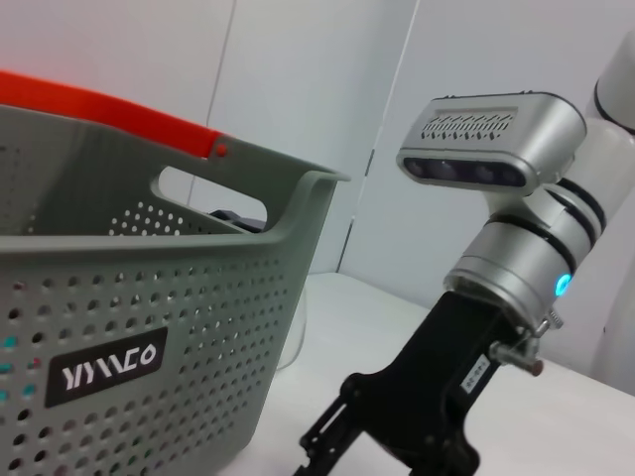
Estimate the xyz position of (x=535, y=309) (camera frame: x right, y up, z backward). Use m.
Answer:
(0.118, -0.036, -0.320)

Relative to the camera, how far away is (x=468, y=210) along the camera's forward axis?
2.930 ft

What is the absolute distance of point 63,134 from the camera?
47.3cm

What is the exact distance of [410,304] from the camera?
91.6 cm

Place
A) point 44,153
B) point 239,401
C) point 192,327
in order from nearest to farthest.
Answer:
point 192,327, point 239,401, point 44,153

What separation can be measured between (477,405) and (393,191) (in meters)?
0.420

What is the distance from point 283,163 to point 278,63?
0.309 metres

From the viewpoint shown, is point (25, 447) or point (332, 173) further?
point (332, 173)

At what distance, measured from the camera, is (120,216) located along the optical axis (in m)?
0.492

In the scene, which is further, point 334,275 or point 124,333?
point 334,275

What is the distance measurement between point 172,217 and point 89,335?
0.251 m

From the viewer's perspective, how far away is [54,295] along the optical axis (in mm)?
214

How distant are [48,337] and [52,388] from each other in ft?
0.073

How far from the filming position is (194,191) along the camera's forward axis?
65.4 cm

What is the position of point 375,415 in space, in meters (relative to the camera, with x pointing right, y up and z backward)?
(0.033, -0.090, -0.314)

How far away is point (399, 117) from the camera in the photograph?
0.933 meters

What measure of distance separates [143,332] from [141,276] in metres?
0.027

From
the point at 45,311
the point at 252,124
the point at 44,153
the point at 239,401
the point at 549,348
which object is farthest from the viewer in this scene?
the point at 549,348

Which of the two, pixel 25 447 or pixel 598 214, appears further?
pixel 598 214

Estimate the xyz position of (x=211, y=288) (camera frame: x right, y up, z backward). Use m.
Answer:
(-0.048, -0.022, -0.289)

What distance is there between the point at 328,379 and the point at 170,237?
1.137 ft

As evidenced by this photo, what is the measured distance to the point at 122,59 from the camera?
0.516 metres

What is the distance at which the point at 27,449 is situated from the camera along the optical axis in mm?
228
